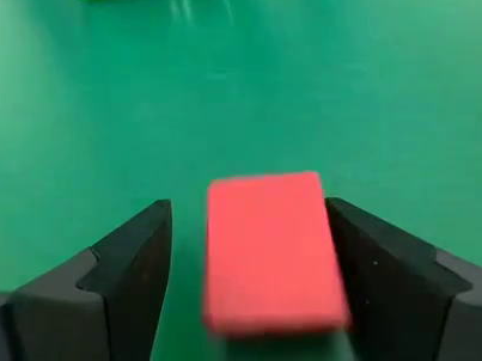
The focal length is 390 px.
* **gripper tip distance to the loose red block:** 2.3 centimeters.
